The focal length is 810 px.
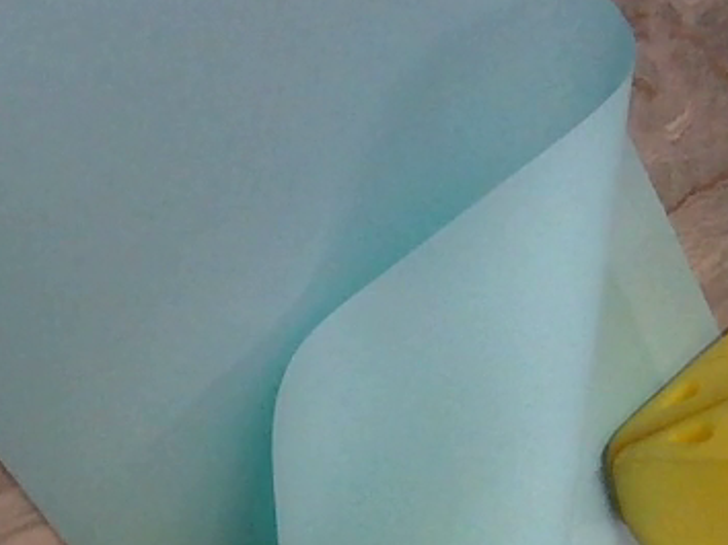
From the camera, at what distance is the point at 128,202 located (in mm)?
87

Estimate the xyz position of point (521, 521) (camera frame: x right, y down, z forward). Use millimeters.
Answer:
(22, 34, 113)

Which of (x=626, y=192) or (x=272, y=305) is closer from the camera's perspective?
(x=272, y=305)

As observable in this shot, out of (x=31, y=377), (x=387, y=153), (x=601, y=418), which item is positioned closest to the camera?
(x=31, y=377)

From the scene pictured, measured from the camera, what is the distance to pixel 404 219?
10.6 cm

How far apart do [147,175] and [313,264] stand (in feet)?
0.075

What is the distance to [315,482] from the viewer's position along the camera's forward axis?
96 mm

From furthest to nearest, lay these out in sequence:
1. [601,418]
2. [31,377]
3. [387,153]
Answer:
1. [601,418]
2. [387,153]
3. [31,377]

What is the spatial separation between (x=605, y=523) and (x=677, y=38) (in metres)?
0.077

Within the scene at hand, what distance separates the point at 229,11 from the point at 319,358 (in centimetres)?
4.2

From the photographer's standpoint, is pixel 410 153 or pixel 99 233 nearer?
pixel 99 233

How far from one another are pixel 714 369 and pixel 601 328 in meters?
0.018

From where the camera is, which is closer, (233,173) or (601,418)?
(233,173)

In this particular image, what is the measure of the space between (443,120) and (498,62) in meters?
0.013

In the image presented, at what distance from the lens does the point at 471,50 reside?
0.113m

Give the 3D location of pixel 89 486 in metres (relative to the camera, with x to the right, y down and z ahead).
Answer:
(-0.030, 0.023, 0.084)

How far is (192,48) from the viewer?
3.62 inches

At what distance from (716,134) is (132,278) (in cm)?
10.1

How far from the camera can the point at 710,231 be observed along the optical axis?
14.0cm

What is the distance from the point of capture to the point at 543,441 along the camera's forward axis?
116mm

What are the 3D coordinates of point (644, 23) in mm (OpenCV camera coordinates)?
(43, -38, 132)

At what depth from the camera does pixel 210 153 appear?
9.3 centimetres

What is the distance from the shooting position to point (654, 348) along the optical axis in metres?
0.132
